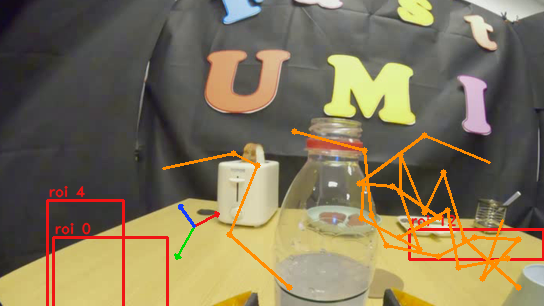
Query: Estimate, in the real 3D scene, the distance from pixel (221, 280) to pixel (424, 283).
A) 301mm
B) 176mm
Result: A
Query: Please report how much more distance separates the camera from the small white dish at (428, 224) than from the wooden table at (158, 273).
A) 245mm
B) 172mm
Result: A
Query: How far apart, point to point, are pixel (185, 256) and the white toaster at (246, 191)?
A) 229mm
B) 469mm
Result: A
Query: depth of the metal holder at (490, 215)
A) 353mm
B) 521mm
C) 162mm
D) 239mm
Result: B
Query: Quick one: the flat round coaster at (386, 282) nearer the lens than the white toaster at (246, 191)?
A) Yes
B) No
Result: A
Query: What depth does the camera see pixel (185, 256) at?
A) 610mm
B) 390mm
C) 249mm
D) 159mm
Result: B
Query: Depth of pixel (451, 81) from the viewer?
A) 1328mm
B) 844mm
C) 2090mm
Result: B
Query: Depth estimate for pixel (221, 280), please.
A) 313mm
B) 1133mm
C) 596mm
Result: A
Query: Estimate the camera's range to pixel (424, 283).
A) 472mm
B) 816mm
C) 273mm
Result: C
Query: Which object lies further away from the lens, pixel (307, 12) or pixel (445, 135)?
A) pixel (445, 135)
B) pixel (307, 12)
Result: B
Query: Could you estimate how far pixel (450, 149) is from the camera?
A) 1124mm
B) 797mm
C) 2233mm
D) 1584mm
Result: B
